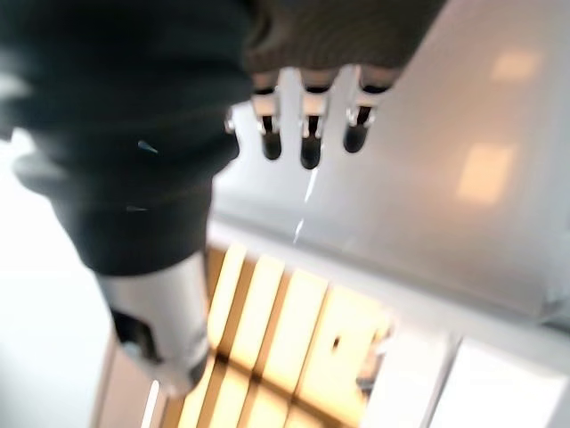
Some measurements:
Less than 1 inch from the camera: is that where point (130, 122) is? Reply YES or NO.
NO

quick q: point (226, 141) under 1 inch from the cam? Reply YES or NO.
NO

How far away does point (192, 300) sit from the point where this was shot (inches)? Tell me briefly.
Estimated at 3.2 inches.

